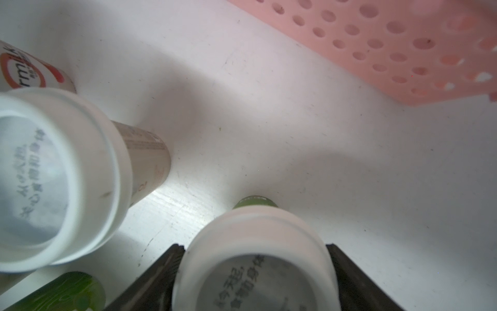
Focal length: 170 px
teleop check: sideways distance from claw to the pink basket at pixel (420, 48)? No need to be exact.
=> 8 cm to the right
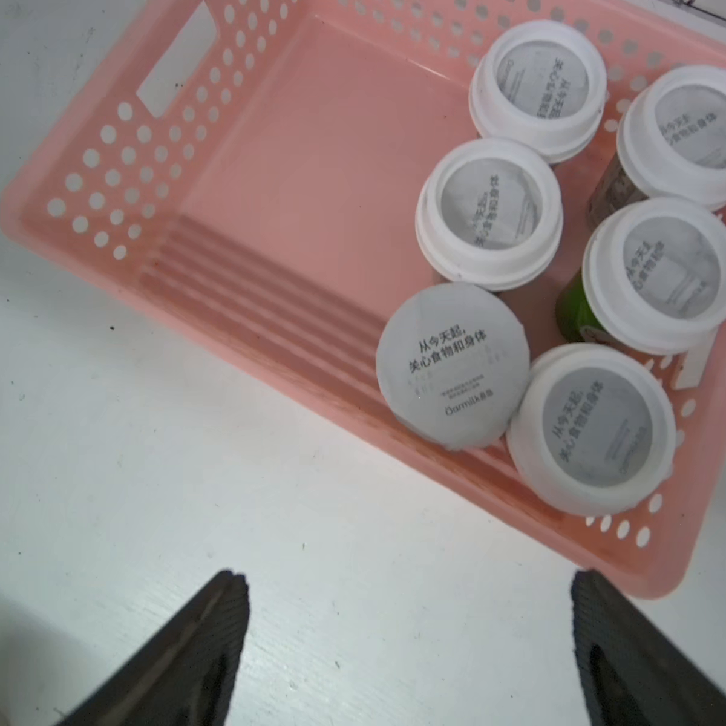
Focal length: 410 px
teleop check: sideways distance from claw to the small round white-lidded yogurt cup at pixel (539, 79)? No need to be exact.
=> 7 cm to the right
